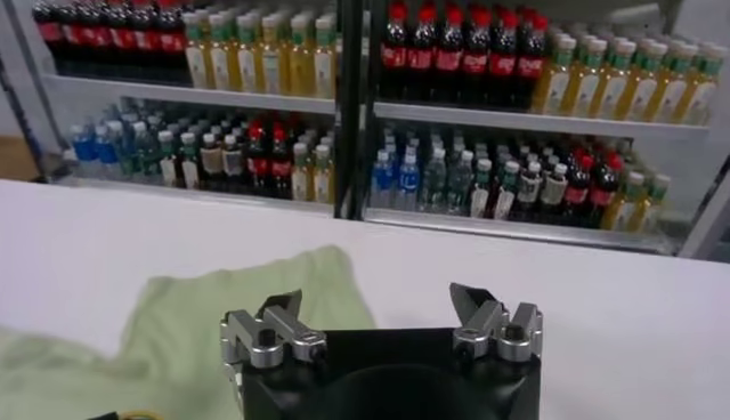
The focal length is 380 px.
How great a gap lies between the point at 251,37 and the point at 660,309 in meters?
1.067

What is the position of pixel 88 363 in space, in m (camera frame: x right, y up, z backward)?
(-0.186, -0.098, -0.248)

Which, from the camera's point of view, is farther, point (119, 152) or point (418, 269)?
point (119, 152)

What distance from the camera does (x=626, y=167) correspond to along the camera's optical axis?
3.582 ft

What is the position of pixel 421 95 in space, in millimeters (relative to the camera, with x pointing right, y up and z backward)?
(145, 330, -1046)

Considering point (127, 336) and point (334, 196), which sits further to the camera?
point (334, 196)

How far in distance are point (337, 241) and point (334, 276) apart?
52 mm

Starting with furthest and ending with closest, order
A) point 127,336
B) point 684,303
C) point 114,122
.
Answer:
point 114,122 > point 684,303 > point 127,336

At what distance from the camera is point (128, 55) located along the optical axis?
42.33 inches

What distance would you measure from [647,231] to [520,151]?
1.436 feet

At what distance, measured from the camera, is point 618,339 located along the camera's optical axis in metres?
0.290

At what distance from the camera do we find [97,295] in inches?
11.75

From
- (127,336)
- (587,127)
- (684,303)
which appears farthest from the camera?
(587,127)

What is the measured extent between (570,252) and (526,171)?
768 mm

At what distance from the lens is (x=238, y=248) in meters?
0.358

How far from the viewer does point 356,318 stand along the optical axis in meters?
0.292

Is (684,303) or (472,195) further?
(472,195)

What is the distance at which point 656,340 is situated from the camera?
29.1 cm

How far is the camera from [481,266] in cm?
35.5

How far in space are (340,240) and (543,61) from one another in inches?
34.79

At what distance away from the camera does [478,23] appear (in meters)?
0.958

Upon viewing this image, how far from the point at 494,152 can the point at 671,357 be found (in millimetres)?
996

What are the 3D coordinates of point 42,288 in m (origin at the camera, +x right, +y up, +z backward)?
(-0.263, -0.059, -0.302)
